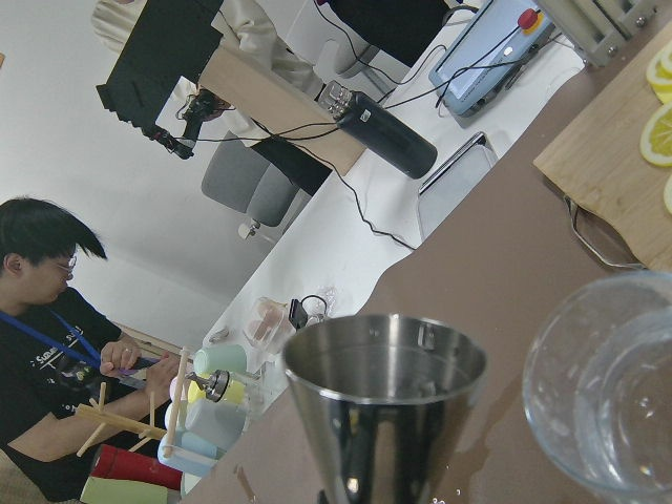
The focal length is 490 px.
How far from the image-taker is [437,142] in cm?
89.3

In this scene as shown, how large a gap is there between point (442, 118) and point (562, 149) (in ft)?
1.633

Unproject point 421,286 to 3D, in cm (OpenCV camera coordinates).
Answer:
(9.7, 3.6, 55.6)

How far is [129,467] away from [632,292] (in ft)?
3.449

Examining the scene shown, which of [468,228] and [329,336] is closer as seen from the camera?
[329,336]

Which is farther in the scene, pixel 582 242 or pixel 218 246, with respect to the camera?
pixel 218 246

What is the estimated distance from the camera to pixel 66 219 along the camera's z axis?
3.950 feet

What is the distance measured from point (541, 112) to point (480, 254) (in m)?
0.166

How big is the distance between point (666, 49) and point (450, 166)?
39.7 cm

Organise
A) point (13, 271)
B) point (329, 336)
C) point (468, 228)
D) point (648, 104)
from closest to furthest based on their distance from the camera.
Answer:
point (329, 336) → point (648, 104) → point (468, 228) → point (13, 271)

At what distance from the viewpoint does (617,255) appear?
0.371m

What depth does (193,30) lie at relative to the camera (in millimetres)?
972

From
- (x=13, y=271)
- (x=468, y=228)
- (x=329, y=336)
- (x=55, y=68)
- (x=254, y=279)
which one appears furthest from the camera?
(x=55, y=68)

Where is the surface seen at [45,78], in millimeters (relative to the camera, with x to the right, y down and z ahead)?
(-1272, -773, 2126)

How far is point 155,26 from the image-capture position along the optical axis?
95.7cm

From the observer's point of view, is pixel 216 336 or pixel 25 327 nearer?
pixel 25 327

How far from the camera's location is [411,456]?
7.01 inches

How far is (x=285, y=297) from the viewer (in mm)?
1151

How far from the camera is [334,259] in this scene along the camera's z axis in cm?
102.5

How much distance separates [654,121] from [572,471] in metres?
0.337

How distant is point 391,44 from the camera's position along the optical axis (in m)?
1.420

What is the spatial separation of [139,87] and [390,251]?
0.633 meters

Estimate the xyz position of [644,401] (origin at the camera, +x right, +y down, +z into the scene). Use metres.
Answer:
(0.096, 0.046, 0.152)
